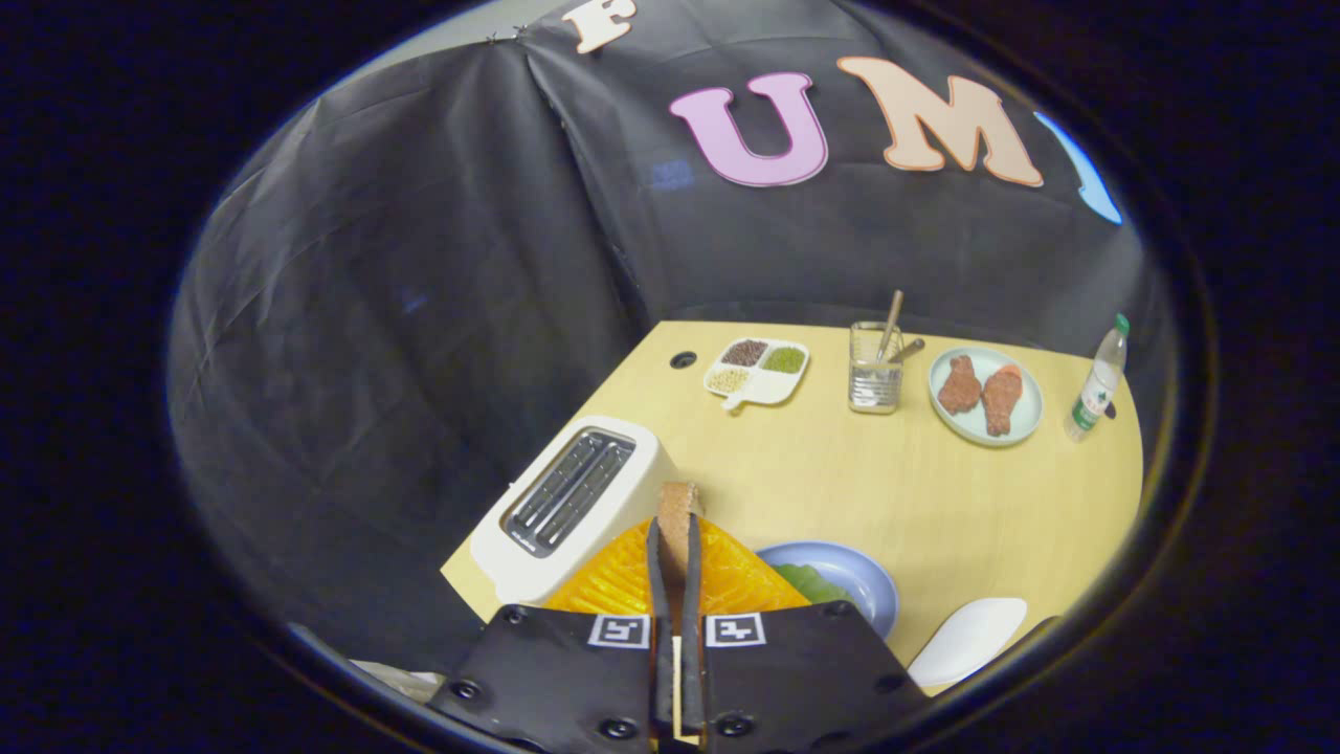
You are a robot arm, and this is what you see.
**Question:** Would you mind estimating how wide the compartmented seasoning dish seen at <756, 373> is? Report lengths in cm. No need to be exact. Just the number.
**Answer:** 18

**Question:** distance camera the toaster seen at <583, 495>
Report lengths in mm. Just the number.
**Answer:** 274

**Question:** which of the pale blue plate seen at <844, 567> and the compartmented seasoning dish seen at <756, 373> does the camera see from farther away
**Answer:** compartmented seasoning dish

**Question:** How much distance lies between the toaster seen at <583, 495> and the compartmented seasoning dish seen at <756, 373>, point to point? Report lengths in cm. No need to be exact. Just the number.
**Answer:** 37

